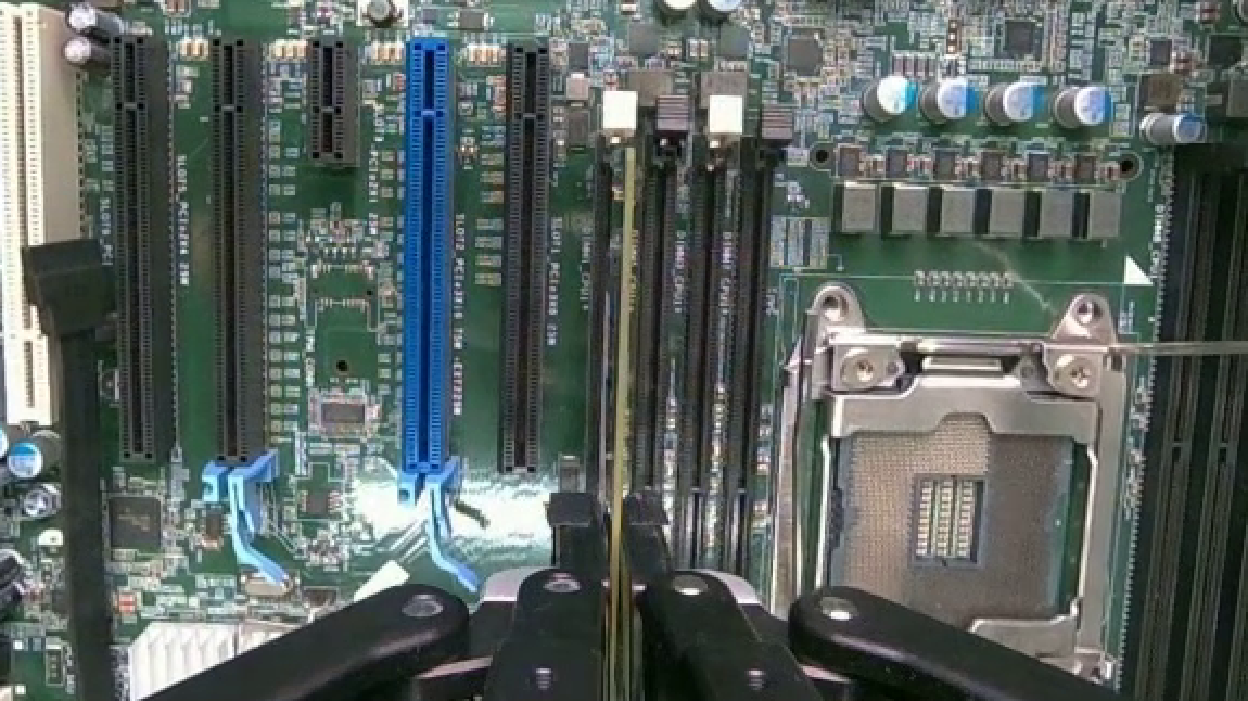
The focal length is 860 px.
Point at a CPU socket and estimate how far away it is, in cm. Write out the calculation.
Pixel: (956, 487)
Edges: (780, 470), (1120, 486)
Span in the image = √((1120 - 780)² + (486 - 470)²) = 340 px
Physical span ≈ 7.7 cm
Distance = focal length · physical span / span in the image = 860 · 7.7 / 340 = 19.5 cm
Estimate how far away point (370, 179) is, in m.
0.19
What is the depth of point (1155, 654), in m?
0.19
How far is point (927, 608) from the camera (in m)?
0.19
